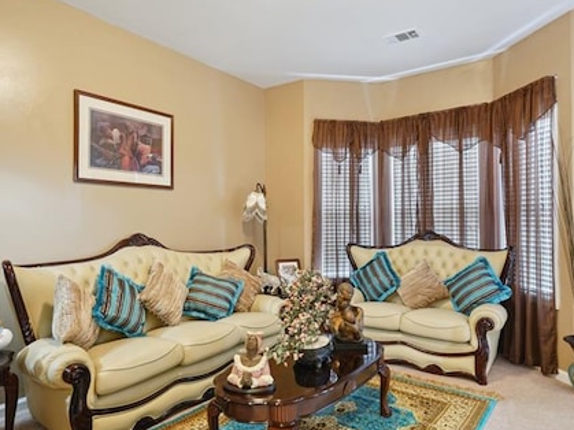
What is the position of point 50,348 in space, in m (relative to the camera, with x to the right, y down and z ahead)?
(-1.40, 0.79, 2.35)

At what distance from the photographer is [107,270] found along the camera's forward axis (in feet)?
9.39

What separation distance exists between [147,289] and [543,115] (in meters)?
3.64

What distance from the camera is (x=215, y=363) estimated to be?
9.74 feet

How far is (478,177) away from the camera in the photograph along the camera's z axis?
13.4ft

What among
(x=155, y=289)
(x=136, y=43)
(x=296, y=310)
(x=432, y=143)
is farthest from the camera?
(x=432, y=143)

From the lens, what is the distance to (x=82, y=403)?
86.5 inches

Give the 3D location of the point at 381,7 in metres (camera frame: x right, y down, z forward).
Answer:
(0.77, -1.67, 3.16)

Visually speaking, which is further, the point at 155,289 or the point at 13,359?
the point at 155,289

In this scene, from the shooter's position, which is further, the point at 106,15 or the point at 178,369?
the point at 106,15

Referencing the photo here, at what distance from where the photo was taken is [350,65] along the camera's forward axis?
4.36 meters

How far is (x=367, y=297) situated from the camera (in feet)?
13.3

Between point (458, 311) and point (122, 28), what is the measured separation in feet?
12.9

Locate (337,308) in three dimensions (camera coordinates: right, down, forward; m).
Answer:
(0.36, 0.67, 2.79)

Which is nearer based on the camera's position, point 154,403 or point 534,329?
point 154,403

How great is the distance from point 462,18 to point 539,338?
285 centimetres

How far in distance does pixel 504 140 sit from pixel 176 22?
10.7ft

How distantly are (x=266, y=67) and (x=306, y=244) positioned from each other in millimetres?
2082

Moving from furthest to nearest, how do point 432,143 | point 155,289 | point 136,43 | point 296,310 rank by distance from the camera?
point 432,143
point 136,43
point 155,289
point 296,310

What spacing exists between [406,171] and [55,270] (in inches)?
141

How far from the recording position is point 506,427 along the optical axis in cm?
246

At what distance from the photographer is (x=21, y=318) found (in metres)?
2.56

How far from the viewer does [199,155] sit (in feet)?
14.0
